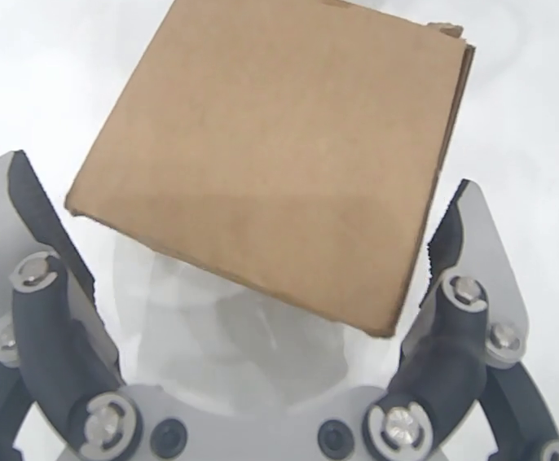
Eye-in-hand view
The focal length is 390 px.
Report the depth value at the carton at pixel (x=283, y=112). In cm, please.
10 cm
I'm trying to figure out if the spot at pixel (x=332, y=78) or the spot at pixel (x=441, y=183) is closer to the camera. Which?
The spot at pixel (x=332, y=78)
Judging from the image, how far is the spot at pixel (x=345, y=295) from the spot at pixel (x=302, y=299) in cm?
1 cm
How far away from the viewer does the spot at pixel (x=302, y=299) sit in cm?
9 cm
Which object has the greater depth, the spot at pixel (x=557, y=39) or the spot at pixel (x=478, y=254)?
The spot at pixel (x=557, y=39)
How far does the camera sit from the spot at pixel (x=217, y=224) in cm?
9 cm
Please compute the straight-line distance between the carton at pixel (x=283, y=112) and the spot at pixel (x=478, y=254). In cm, please.
6 cm
Depth reading at the spot at pixel (x=345, y=295) in cm?
9 cm
